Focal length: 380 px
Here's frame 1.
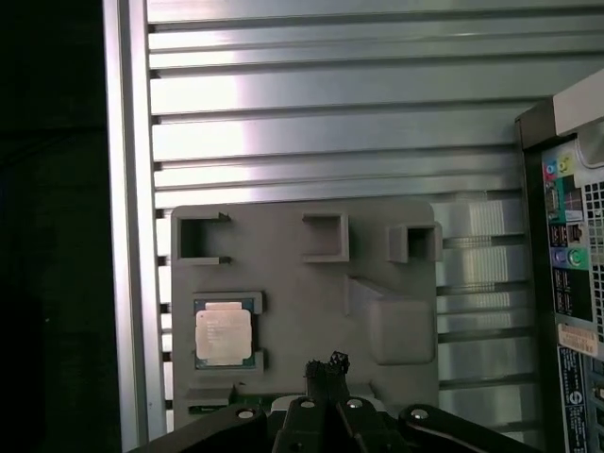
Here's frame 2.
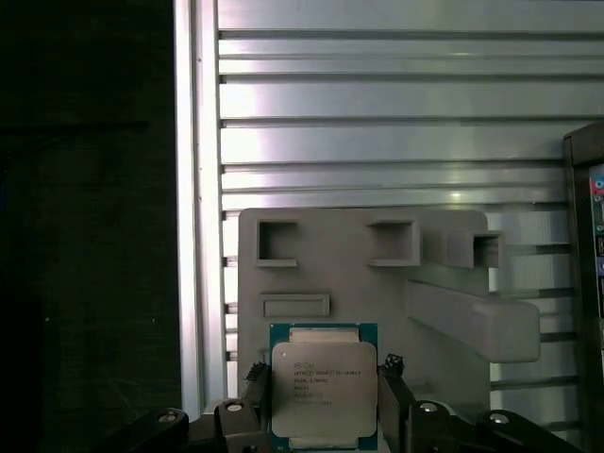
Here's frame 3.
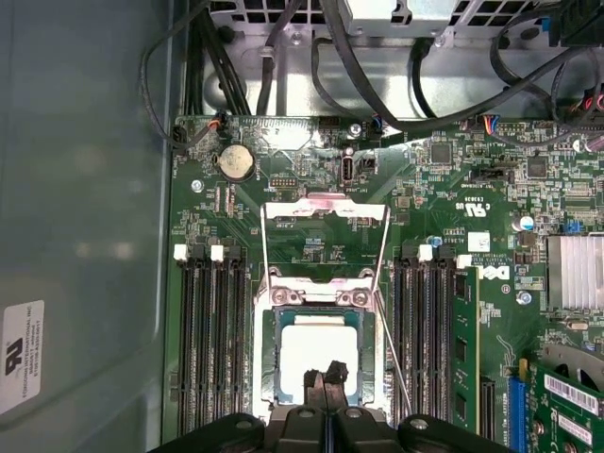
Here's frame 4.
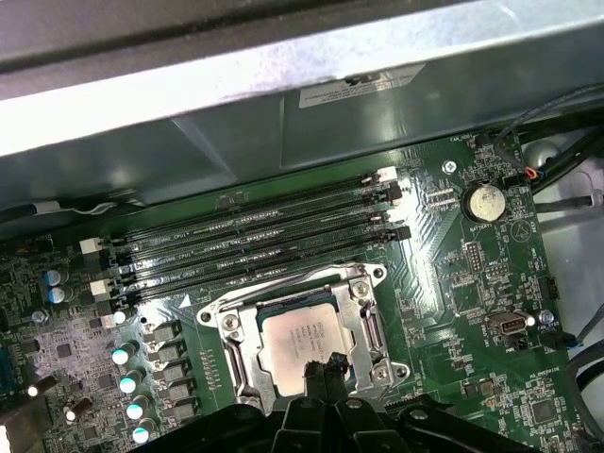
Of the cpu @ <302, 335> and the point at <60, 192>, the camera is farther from the cpu @ <302, 335>.
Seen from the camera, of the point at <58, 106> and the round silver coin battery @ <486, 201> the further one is the round silver coin battery @ <486, 201>.
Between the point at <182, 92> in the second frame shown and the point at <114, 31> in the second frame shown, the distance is 42 in.
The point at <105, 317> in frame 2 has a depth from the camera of 44 in.
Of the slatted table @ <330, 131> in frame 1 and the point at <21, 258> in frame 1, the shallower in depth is the slatted table @ <330, 131> in frame 1.
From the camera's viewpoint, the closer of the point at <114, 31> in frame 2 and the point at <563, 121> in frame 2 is the point at <563, 121> in frame 2.
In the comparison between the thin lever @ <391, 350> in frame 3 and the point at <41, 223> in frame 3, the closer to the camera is the point at <41, 223> in frame 3.
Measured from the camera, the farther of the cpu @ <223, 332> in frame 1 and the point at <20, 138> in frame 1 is the point at <20, 138> in frame 1.
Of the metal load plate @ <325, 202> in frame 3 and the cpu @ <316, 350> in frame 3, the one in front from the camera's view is the metal load plate.
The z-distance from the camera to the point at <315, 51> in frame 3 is 9 in.
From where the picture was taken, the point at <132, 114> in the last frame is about 2 in away.
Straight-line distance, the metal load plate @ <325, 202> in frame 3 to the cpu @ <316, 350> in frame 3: 4 in.
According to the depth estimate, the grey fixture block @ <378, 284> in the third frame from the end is 13 in from the camera.
